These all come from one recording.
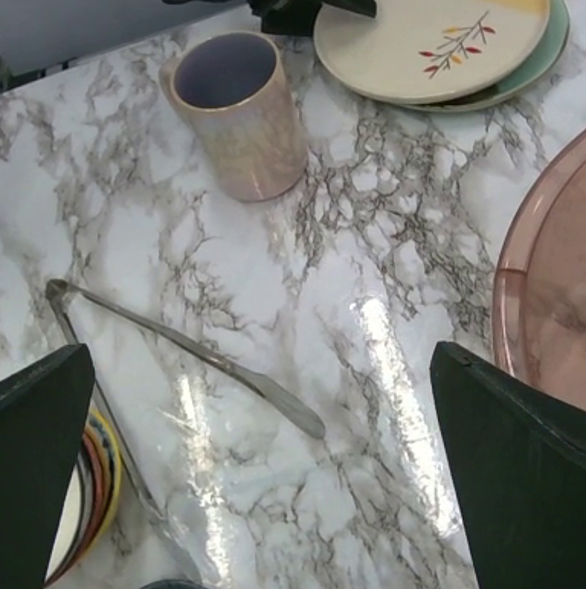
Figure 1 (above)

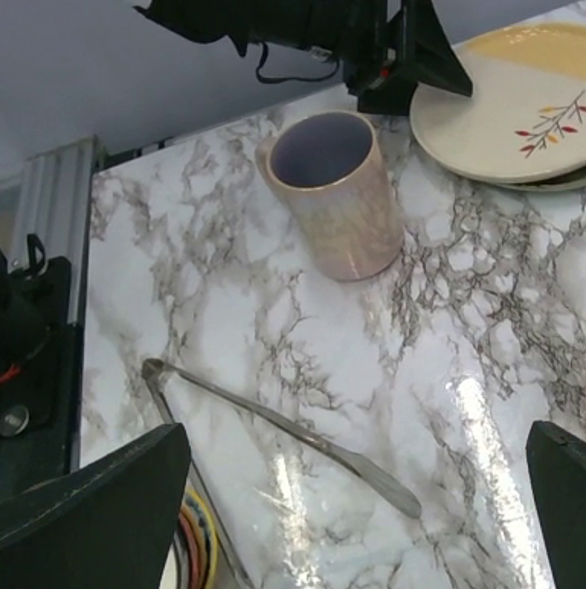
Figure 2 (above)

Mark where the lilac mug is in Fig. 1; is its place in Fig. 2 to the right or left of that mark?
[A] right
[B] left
[A] right
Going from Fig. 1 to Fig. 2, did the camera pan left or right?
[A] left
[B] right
[A] left
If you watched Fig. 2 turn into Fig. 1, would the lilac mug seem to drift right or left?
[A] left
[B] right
[A] left
